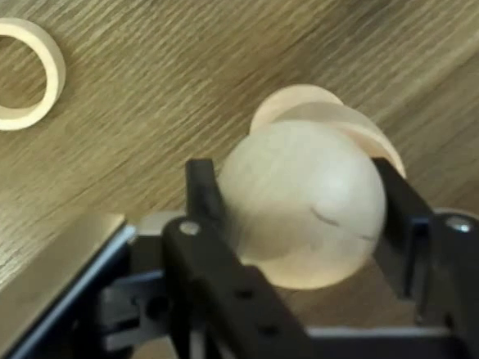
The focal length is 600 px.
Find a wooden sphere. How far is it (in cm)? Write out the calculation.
Pixel: (300, 182)
Edge pixels: (289, 121), (319, 287)
Apparent size = sqrt((319 - 289)^2 + (287 - 121)^2) = 169 px
Real size ≈ 4.1 cm
Distance = focal length * real size / apparent size = 600 * 4.1 / 169 = 14.6 cm
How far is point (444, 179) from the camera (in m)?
0.250
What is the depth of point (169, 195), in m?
0.254
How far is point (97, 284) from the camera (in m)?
0.107
